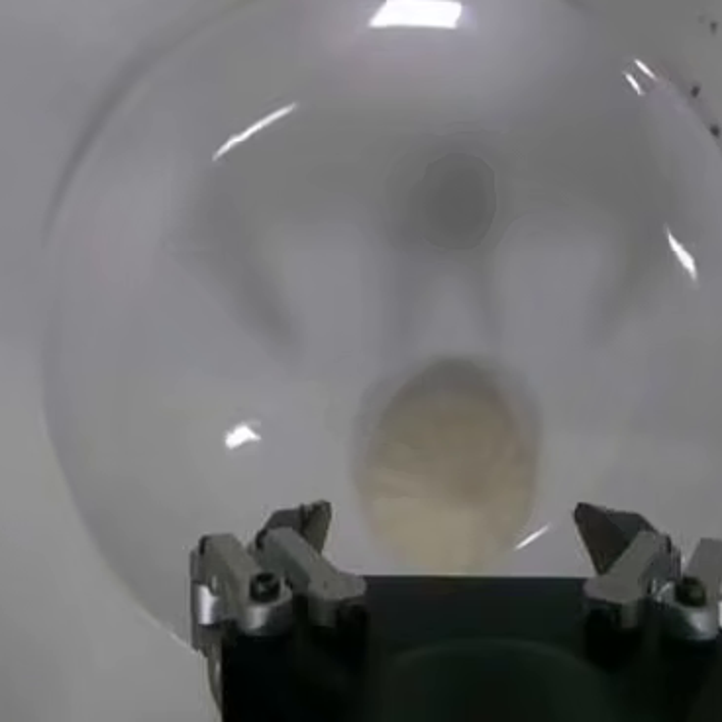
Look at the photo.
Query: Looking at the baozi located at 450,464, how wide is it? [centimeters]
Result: 8.7 cm
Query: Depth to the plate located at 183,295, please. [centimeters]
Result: 27.2 cm
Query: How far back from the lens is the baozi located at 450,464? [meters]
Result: 0.303 m
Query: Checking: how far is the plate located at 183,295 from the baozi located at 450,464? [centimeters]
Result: 14.1 cm
